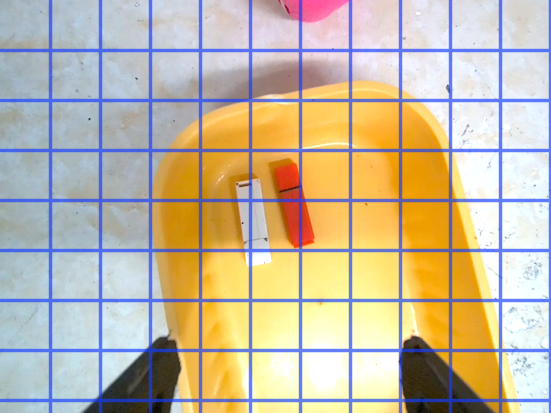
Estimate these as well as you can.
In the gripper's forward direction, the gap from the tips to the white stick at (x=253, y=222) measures 10.8 centimetres.
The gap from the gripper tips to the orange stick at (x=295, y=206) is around 11.6 centimetres.
